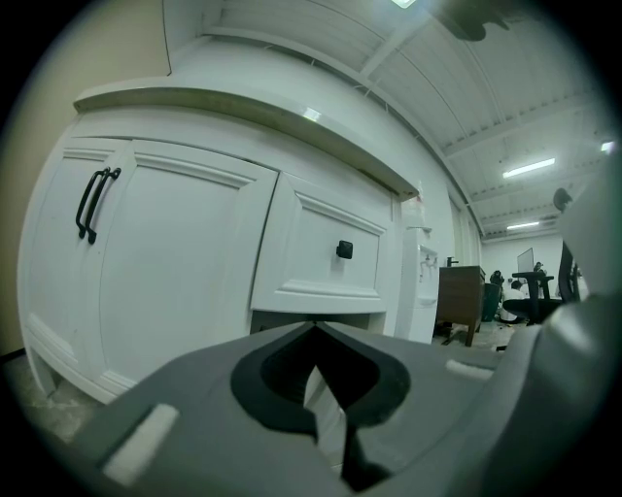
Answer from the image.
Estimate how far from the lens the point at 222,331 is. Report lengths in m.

0.170

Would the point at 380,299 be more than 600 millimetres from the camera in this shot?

No

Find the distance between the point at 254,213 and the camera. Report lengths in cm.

20.6

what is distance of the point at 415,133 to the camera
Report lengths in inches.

59.8

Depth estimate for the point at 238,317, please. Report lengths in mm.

180

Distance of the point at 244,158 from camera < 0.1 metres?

No

